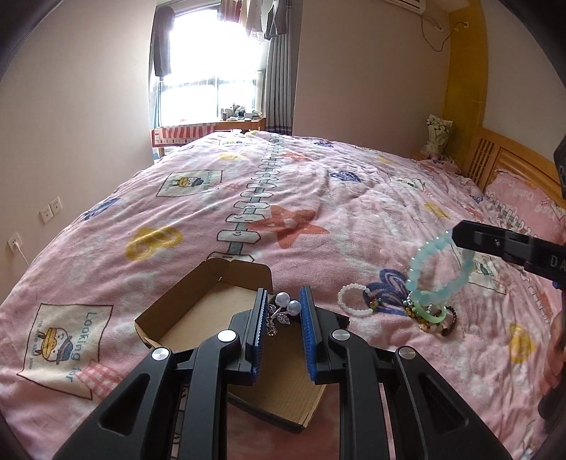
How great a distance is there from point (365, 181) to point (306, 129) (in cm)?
131.0

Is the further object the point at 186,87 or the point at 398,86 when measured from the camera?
the point at 186,87

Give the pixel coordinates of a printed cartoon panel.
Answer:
(63,345)

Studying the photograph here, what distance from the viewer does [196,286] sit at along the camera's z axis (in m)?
0.292

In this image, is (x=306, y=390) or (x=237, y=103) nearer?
(x=306, y=390)

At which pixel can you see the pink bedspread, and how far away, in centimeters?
[318,198], 59.3 centimeters

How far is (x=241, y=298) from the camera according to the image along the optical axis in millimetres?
289

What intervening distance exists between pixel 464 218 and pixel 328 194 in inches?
23.40

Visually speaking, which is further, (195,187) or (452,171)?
(452,171)

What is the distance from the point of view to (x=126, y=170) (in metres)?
1.415

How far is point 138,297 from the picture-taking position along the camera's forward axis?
27.7 centimetres

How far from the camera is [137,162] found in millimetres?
1543

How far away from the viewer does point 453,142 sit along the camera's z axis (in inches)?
52.11

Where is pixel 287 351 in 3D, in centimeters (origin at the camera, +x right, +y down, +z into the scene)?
(0.7, 13.4, 24.8)

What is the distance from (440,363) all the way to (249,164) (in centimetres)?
80.1

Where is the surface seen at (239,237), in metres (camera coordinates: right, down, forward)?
(-0.082, -0.011, 0.417)

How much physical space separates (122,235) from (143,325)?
270mm

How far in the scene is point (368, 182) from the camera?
768mm

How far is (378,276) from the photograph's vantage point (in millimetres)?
368
